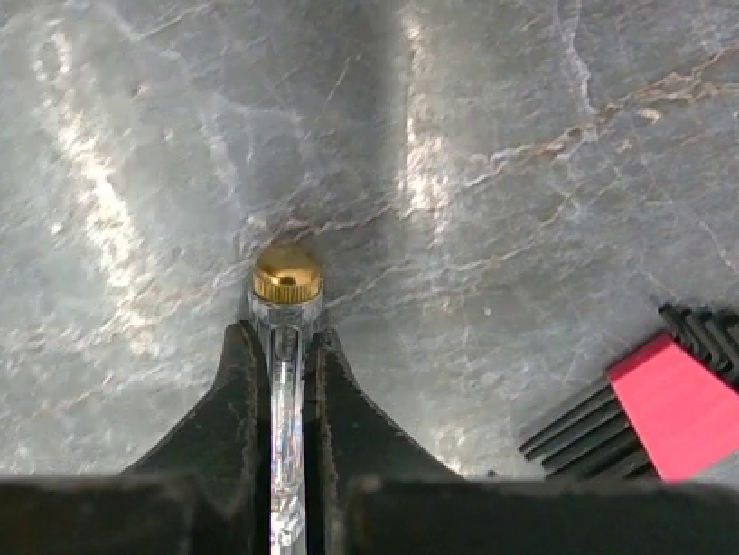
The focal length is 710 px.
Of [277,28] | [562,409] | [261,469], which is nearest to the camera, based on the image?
[261,469]

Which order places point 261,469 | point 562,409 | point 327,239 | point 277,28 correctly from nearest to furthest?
point 261,469, point 277,28, point 327,239, point 562,409

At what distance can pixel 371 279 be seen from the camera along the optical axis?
0.152 m

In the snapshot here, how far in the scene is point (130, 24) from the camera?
0.405ft

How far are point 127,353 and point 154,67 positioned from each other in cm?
6.4

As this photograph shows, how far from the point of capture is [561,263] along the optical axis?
154 mm

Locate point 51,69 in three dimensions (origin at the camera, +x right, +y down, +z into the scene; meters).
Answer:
(-0.059, -0.039, 0.126)

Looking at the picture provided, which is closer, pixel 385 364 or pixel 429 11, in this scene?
pixel 429 11

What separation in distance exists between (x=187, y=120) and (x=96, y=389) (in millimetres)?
68

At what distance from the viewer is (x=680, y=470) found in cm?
17.5

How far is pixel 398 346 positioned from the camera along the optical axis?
0.161m

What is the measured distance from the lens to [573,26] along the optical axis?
0.132 metres

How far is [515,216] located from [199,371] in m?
0.077

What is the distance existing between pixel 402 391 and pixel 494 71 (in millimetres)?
74

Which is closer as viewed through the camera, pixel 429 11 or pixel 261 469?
pixel 261 469

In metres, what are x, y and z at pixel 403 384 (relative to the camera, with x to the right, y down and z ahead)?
(0.008, 0.024, 0.166)

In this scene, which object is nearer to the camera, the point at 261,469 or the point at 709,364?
the point at 261,469

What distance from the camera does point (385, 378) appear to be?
164mm

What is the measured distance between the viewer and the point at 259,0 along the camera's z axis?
0.124 metres

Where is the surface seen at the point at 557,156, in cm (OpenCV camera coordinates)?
(3.7, -2.4, 14.3)

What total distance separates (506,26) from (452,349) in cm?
7.0

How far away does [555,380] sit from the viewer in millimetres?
169
